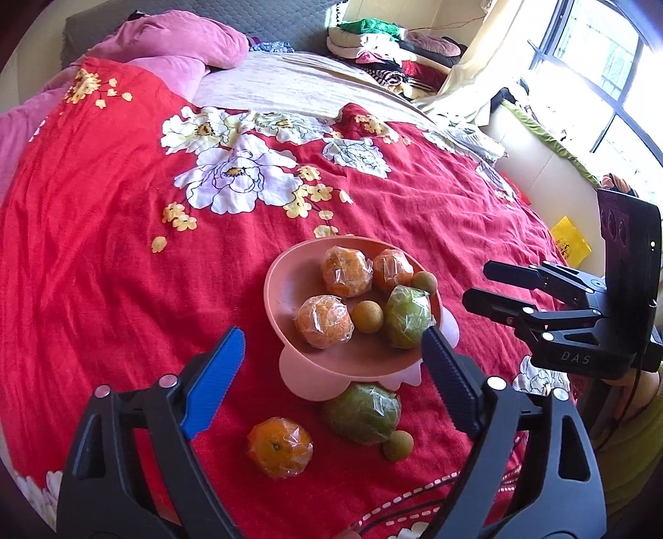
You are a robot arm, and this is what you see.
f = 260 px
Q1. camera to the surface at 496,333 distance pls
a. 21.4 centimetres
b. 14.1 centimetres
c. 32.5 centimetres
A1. a. 21.4 centimetres

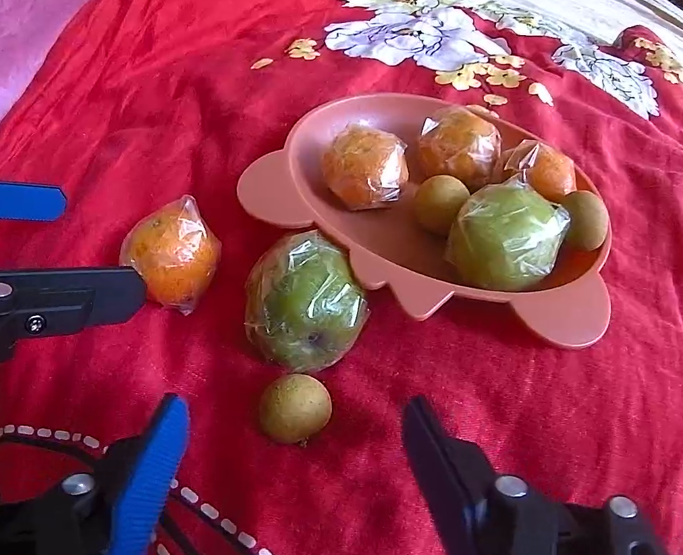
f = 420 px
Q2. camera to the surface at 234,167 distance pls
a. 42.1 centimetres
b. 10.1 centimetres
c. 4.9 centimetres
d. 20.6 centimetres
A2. d. 20.6 centimetres

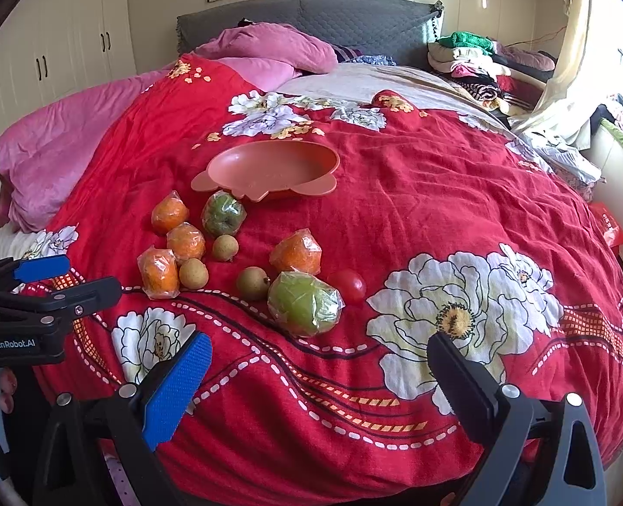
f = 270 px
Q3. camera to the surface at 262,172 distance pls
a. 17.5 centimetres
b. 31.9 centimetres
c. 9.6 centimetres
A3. b. 31.9 centimetres

